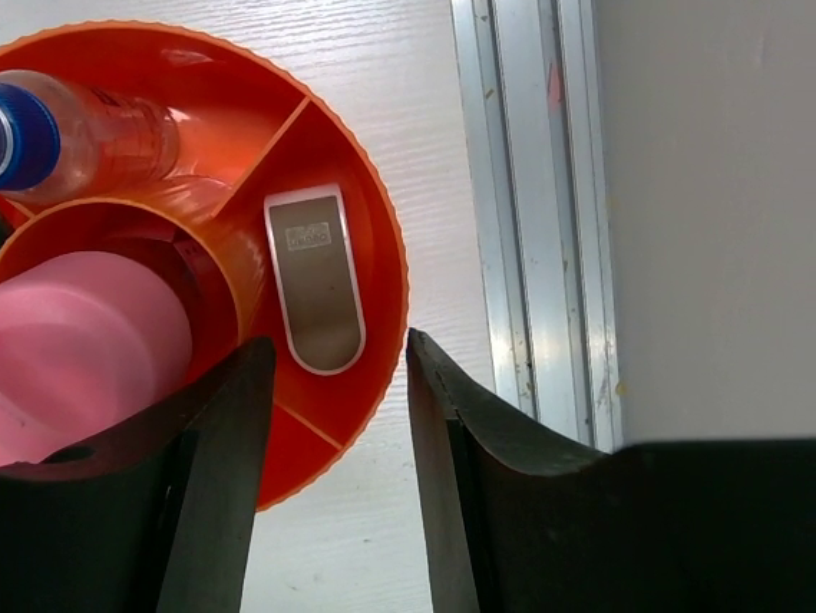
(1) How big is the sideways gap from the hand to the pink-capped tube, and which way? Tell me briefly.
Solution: 4.8 cm left to line up with the pink-capped tube.
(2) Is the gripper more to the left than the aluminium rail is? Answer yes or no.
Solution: Yes
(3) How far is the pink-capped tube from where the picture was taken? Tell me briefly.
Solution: Approximately 9.9 cm.
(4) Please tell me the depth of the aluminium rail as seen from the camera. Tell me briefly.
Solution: Depth: 26.9 cm.
